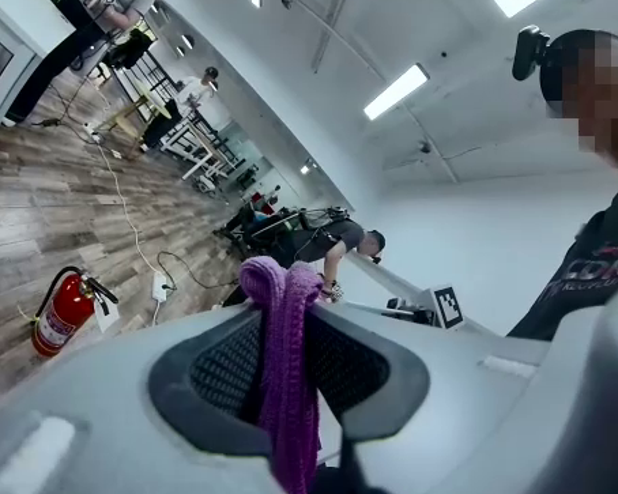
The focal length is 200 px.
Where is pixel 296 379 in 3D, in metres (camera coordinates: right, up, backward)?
(-0.005, -0.062, -0.092)

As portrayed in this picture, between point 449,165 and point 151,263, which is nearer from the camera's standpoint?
point 151,263

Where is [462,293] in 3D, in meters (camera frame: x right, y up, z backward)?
(1.218, -0.410, -1.511)

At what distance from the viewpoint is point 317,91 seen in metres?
3.384

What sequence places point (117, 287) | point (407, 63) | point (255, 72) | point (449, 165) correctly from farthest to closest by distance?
1. point (255, 72)
2. point (449, 165)
3. point (407, 63)
4. point (117, 287)

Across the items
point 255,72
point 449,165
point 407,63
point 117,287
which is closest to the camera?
point 117,287

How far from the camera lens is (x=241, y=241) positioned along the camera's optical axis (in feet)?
11.085

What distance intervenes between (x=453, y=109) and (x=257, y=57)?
375.3 centimetres

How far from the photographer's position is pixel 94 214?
0.930 metres

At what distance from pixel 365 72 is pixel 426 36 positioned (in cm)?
122.1

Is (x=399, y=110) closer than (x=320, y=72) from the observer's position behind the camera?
Yes

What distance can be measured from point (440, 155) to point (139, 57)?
501.1cm

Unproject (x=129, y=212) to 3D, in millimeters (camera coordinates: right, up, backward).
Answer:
(-1476, 220, -1318)

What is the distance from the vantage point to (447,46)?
133.4cm

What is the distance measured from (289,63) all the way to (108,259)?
4.520m

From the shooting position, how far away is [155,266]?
1315mm

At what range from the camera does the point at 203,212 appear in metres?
3.054

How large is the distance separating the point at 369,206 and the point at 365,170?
715 mm

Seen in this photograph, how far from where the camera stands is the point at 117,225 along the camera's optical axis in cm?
111.7

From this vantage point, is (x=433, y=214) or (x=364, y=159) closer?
(x=433, y=214)

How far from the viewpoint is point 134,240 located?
1218 mm

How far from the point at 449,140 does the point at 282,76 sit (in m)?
3.277

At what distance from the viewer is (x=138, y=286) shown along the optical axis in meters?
1.045
